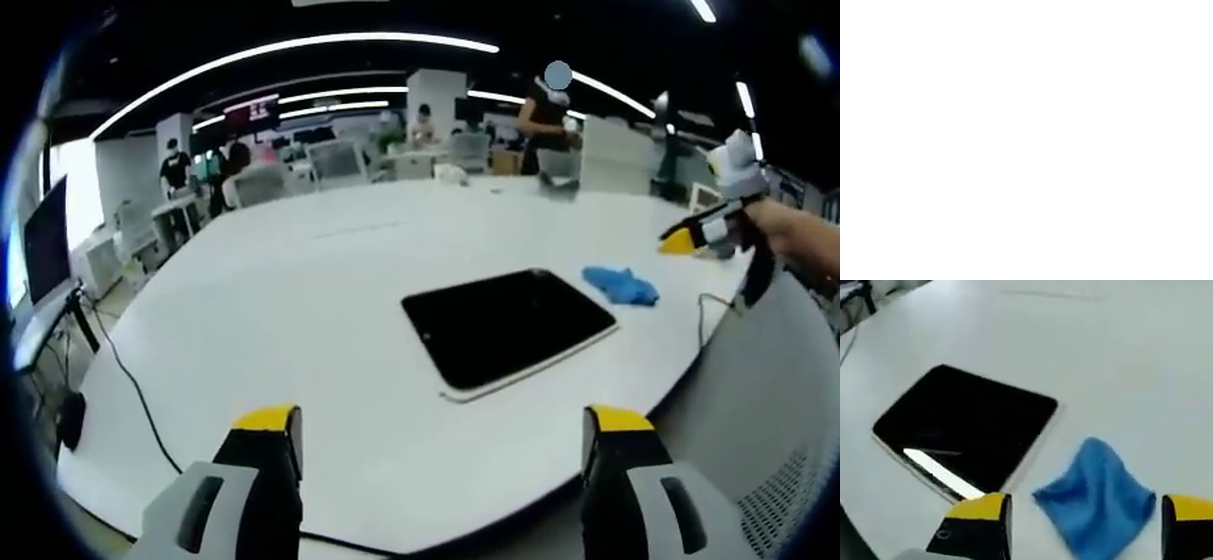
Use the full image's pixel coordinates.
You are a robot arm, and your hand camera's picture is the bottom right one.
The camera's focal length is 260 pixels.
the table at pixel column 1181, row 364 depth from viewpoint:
12 in
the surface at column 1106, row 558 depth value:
6 in
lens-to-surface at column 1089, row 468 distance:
8 in
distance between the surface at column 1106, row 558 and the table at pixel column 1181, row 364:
11 in
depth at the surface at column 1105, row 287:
21 in
